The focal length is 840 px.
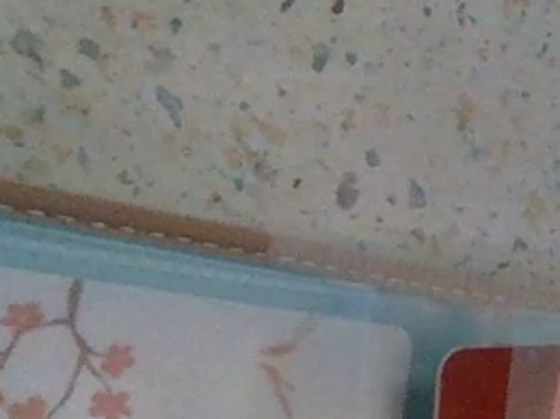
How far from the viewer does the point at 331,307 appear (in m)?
0.097

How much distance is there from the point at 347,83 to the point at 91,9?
0.030 m

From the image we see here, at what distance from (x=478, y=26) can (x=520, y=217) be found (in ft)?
0.086

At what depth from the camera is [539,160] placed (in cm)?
11.6

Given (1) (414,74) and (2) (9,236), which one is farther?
(1) (414,74)

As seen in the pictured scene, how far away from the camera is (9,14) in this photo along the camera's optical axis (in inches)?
3.60

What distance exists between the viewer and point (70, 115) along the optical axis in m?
0.093

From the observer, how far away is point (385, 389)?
99 millimetres

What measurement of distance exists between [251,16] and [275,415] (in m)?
0.046

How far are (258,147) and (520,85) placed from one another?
1.57 inches

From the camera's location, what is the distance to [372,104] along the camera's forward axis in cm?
10.7

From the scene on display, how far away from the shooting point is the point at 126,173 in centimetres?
9.4

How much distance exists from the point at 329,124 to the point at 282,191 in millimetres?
10

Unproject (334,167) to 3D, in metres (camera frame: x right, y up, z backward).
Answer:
(0.007, 0.005, -0.104)

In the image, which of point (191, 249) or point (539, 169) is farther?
point (539, 169)

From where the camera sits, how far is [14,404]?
83 mm

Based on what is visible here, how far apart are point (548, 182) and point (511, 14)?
2.4 cm

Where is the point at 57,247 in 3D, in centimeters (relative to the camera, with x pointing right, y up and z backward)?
(-2.2, -0.4, -8.7)

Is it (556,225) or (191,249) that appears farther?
(556,225)

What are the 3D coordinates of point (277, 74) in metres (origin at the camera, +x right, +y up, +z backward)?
(0.000, 0.016, -0.102)

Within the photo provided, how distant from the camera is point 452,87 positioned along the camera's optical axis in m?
0.112
